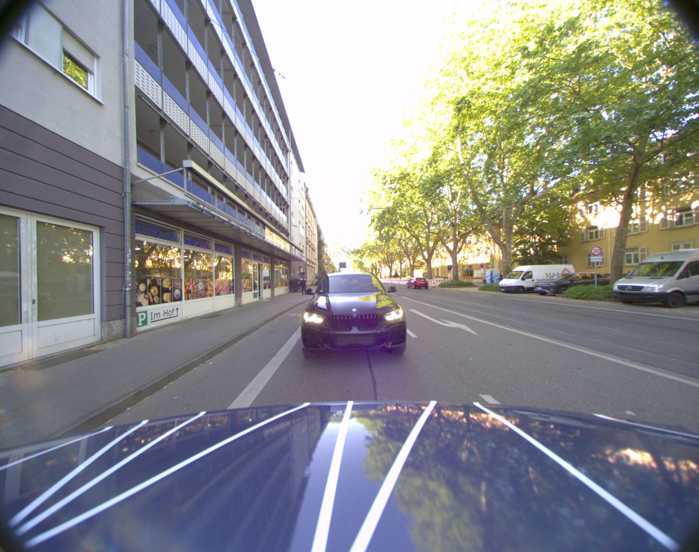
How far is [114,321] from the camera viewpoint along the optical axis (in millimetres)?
5392

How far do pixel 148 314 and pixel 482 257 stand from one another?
51716mm

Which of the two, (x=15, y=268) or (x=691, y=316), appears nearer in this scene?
(x=15, y=268)

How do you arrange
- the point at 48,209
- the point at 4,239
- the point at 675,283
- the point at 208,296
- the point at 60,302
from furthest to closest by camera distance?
1. the point at 675,283
2. the point at 208,296
3. the point at 60,302
4. the point at 48,209
5. the point at 4,239

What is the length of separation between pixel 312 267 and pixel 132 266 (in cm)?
3903

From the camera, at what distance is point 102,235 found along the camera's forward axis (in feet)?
16.9

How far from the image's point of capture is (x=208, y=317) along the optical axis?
9306mm

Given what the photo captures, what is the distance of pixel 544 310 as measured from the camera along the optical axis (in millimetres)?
10893

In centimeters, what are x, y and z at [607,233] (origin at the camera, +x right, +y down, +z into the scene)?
(2685, -469, 2563)

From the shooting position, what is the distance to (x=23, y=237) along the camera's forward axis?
3.94 meters

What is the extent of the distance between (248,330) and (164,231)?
3.93 meters

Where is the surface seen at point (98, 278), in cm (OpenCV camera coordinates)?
(-525, 0, 510)

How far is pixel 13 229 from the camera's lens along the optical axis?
3844 millimetres

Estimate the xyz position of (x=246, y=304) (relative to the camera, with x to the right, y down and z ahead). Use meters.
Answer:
(-5.67, 1.40, 13.29)

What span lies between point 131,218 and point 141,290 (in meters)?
1.80

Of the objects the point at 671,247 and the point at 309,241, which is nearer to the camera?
the point at 671,247

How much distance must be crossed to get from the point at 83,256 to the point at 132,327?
1890mm

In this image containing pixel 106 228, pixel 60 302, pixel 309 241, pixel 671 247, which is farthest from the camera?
pixel 309 241

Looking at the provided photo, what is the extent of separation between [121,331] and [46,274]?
1.78 metres

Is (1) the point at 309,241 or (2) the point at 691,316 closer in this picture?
(2) the point at 691,316

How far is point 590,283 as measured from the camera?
56.2 feet

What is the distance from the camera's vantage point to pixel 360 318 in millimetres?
4253

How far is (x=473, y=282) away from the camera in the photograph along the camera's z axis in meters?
40.8
